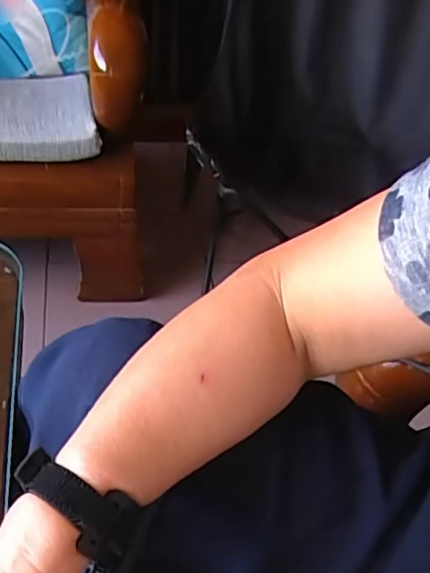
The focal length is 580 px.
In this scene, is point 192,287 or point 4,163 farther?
point 192,287

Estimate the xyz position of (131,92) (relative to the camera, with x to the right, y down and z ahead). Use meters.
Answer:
(-0.161, -0.344, 1.133)

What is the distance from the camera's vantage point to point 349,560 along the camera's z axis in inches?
14.56

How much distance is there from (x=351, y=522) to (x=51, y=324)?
1.012 meters

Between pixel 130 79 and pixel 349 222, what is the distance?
0.868 meters

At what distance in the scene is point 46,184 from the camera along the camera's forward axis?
118.5 cm

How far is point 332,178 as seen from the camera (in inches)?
53.51

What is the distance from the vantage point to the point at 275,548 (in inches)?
14.89

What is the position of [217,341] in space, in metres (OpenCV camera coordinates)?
(0.000, 0.032, 0.326)

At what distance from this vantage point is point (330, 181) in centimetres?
135.4

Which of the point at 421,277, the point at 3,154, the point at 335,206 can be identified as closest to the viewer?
the point at 421,277

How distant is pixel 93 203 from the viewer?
123.4 centimetres

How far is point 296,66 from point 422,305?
1231 millimetres

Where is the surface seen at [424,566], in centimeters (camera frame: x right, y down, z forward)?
(13.5, 18.4, 37.6)

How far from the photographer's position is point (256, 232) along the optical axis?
4.971 ft

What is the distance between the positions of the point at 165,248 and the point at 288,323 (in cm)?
102.0

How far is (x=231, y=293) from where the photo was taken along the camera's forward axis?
0.347 m

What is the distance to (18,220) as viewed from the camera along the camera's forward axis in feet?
3.908

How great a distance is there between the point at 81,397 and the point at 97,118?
0.898m

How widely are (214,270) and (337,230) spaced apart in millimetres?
1068

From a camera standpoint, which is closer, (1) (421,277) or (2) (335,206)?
(1) (421,277)

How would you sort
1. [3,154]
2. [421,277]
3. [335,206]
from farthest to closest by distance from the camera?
[335,206] > [3,154] > [421,277]
